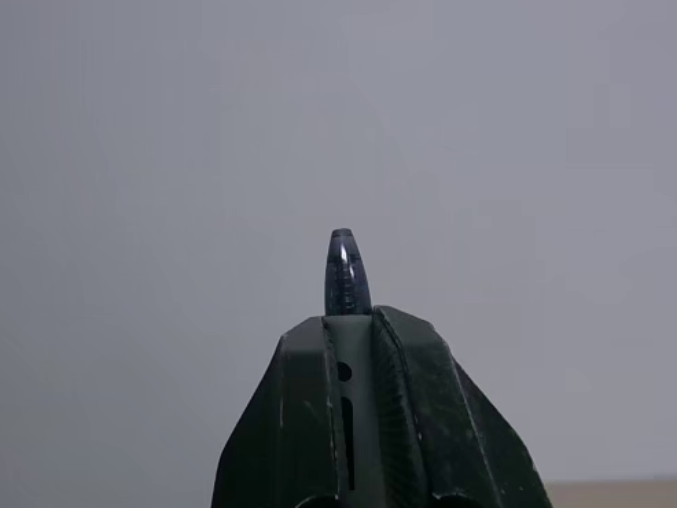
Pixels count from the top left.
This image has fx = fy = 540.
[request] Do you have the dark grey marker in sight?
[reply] Yes
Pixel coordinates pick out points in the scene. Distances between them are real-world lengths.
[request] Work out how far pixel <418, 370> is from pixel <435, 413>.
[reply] That's roughly 0.3 inches.
